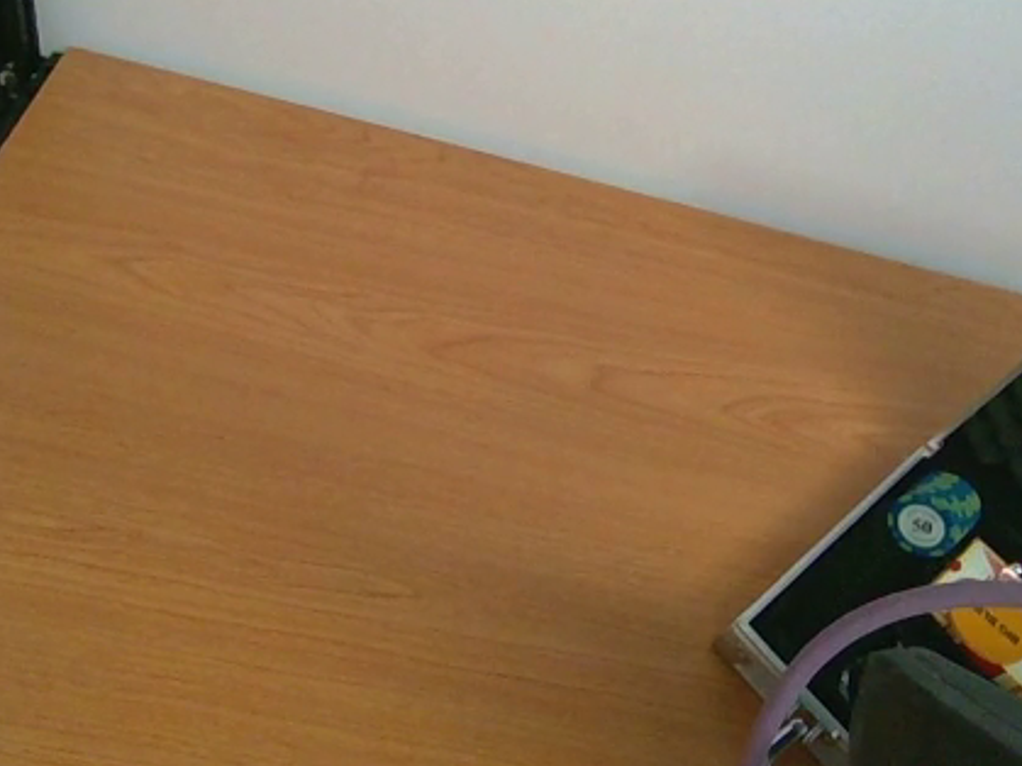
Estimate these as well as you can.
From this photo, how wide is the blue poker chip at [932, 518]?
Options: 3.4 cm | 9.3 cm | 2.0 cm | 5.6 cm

5.6 cm

